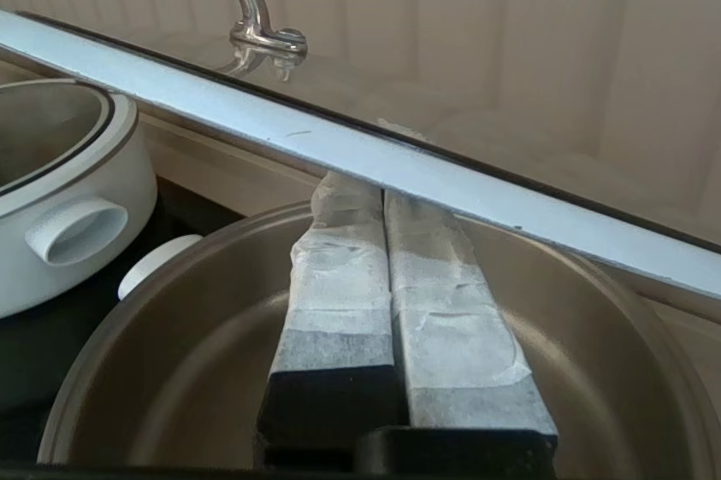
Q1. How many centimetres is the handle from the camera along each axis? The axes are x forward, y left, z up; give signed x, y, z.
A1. (49.3, 22.6, -3.9)

